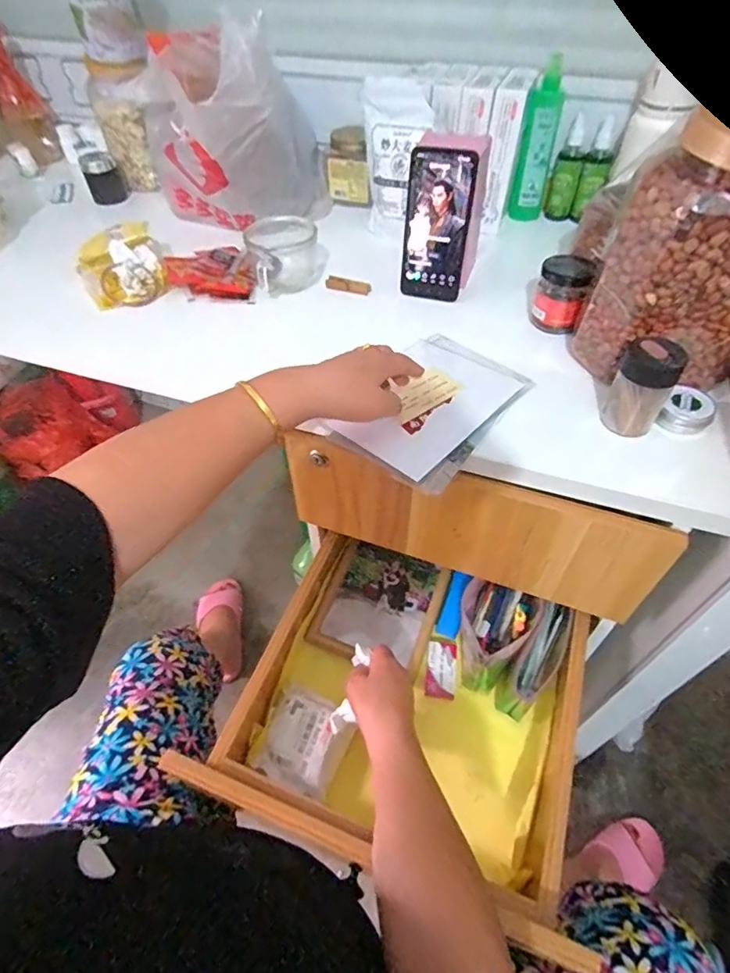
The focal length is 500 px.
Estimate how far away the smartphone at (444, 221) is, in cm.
61.5
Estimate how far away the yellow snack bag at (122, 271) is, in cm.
67.5
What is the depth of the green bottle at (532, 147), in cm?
74.1
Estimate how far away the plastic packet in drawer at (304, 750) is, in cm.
58.3
